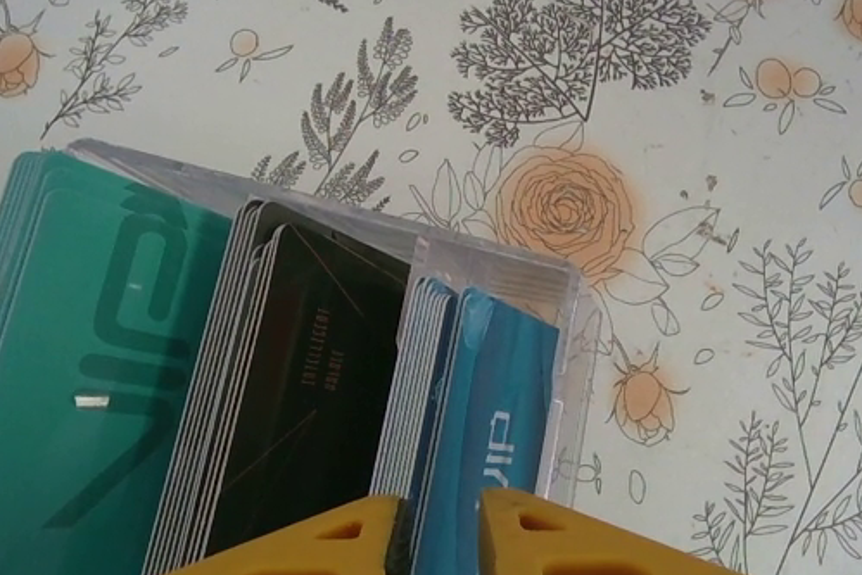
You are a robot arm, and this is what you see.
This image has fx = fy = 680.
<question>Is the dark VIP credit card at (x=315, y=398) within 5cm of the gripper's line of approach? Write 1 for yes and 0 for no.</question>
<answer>1</answer>
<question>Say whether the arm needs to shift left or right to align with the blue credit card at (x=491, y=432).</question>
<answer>Right</answer>
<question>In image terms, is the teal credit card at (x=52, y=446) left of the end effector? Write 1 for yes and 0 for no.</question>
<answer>1</answer>
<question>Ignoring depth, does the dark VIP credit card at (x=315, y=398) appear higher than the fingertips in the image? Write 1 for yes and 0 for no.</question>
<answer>1</answer>
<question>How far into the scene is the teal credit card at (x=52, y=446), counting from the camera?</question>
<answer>11.3cm</answer>
